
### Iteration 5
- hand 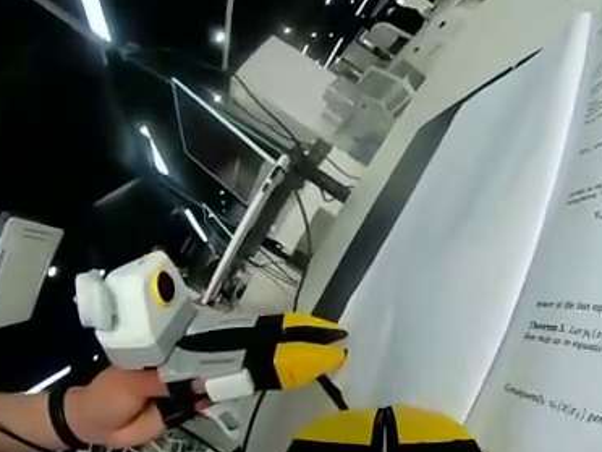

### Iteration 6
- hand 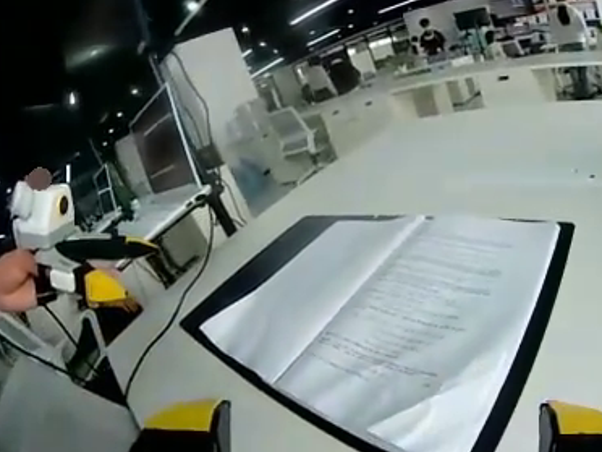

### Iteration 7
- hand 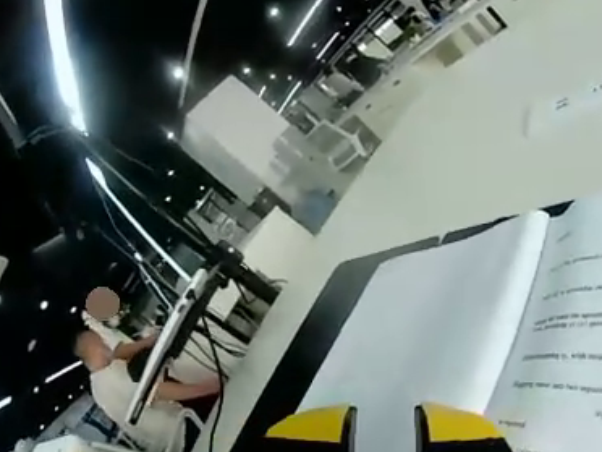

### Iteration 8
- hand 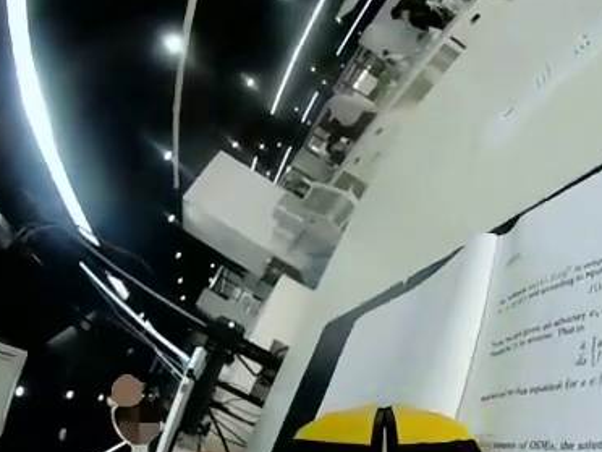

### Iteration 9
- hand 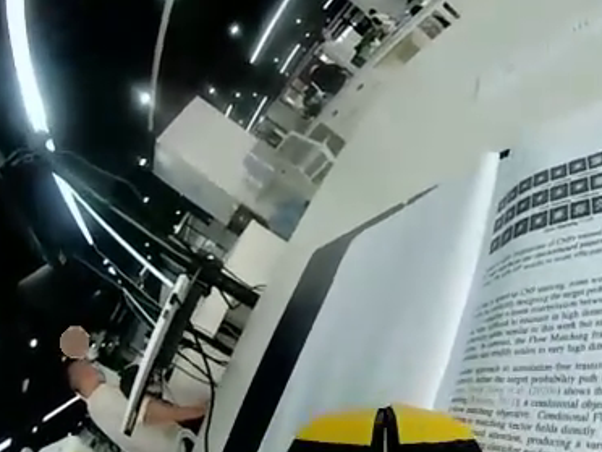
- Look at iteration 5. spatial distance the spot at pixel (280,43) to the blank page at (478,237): 203 inches
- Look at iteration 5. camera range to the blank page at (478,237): 6 inches
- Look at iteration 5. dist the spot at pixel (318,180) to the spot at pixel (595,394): 27 inches
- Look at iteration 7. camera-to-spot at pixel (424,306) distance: 8 inches
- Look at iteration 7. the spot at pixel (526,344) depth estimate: 5 inches
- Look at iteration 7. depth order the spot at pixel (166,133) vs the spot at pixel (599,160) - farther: the spot at pixel (166,133)
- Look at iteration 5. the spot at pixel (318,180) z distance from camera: 28 inches
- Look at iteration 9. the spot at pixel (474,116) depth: 11 inches
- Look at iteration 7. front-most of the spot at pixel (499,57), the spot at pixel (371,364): the spot at pixel (371,364)
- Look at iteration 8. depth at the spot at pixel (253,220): 178 inches
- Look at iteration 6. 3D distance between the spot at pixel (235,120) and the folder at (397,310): 176 inches
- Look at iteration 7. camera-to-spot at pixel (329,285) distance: 16 inches
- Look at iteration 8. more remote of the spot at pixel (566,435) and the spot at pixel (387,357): the spot at pixel (387,357)
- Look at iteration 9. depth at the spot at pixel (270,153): 148 inches
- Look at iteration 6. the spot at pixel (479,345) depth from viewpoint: 9 inches
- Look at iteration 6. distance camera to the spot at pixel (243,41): 178 inches
